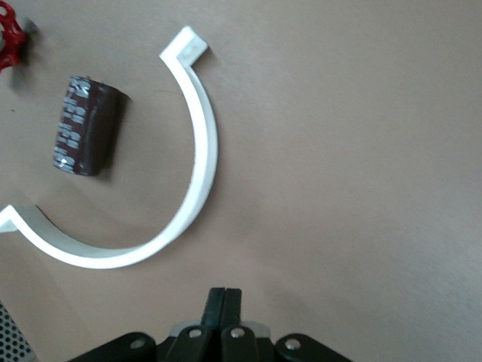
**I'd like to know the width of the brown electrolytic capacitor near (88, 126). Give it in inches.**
1.4in

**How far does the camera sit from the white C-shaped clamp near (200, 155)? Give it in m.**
0.204m

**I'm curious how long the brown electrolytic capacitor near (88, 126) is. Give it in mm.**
60mm

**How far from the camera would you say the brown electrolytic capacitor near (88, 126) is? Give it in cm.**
21.1cm

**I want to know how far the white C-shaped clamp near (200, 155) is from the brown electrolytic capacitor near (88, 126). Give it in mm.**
76mm

